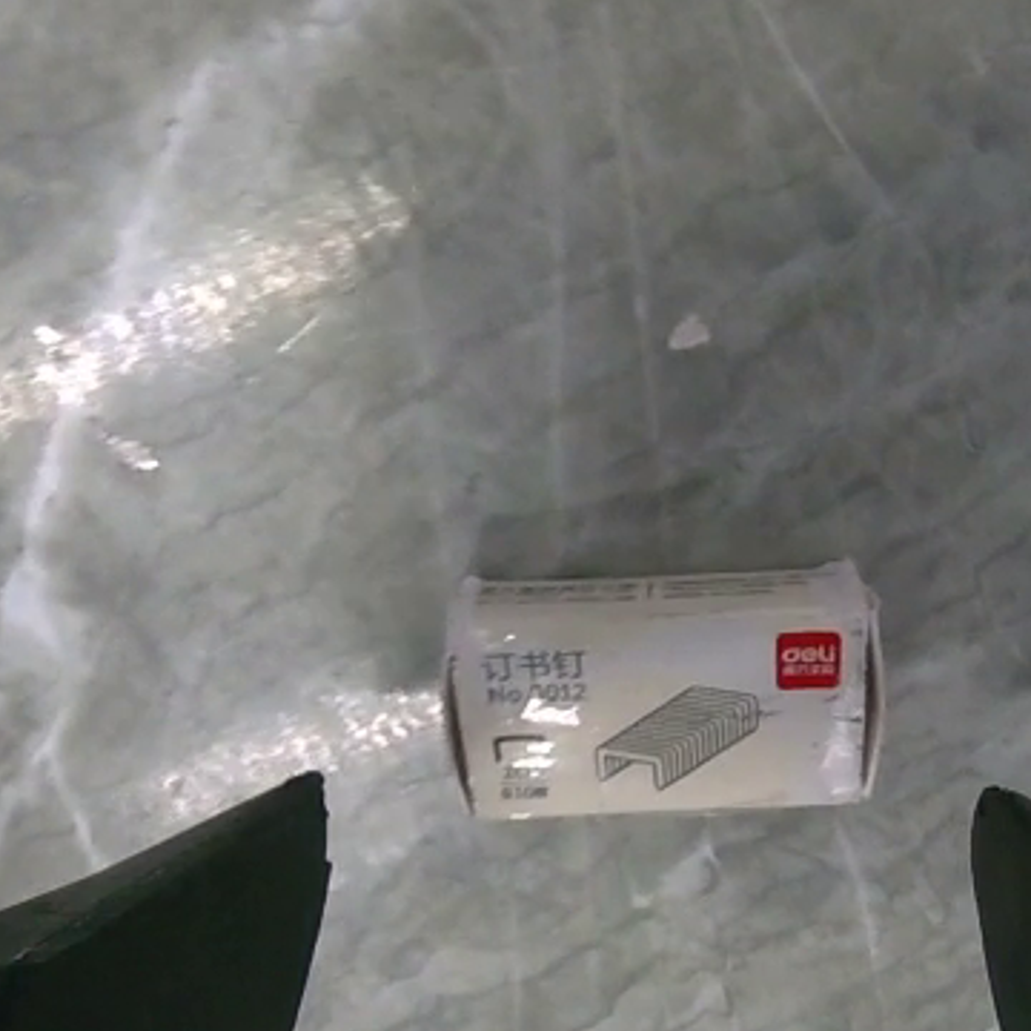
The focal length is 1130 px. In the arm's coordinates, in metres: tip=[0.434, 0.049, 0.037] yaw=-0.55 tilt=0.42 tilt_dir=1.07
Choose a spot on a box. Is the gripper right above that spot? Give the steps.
Box: at (617, 694)
Where the gripper would land: (647, 783)
Offset right in the picture ≈ -0.004 m
Offset up in the picture ≈ 0.014 m
Picture right, in the arm's axes = (cos(yaw), sin(yaw)) = (cos(-0.55), sin(-0.55)) = (0.853, -0.523)
Picture up, in the arm's axes = (-sin(yaw), cos(yaw)) = (0.523, 0.853)
Move = offset right · picture right + offset up · picture up = -0.004 · (0.853, -0.523) + 0.014 · (0.523, 0.853) = (0.004, 0.014) m
New position = tip + move = (0.434, 0.049) + (0.004, 0.014) = (0.438, 0.063) m
Distance to move = √(0.004² + 0.014²) = 0.015 m
Lined up (within 0.02 m)? 0.015 < 0.02, so yes
